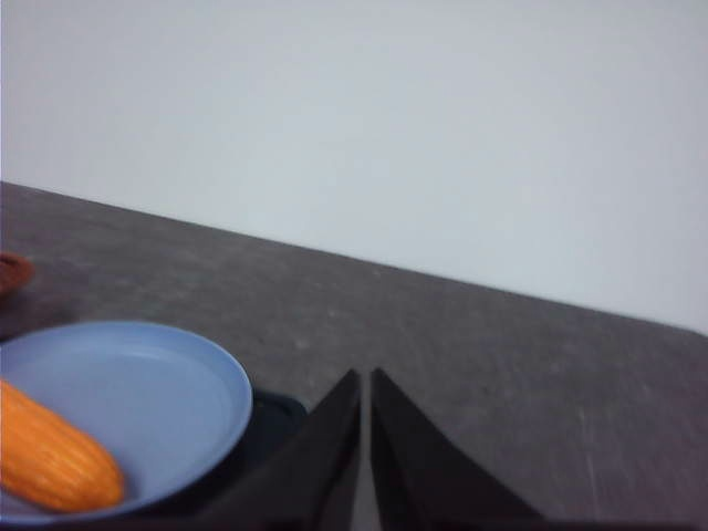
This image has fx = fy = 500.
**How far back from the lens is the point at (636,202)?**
27.3 inches

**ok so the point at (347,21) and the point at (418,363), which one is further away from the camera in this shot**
the point at (347,21)

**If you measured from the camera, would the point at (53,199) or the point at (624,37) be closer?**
the point at (624,37)

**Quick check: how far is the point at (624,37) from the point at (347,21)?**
13.8 inches

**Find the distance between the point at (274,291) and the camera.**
24.3 inches

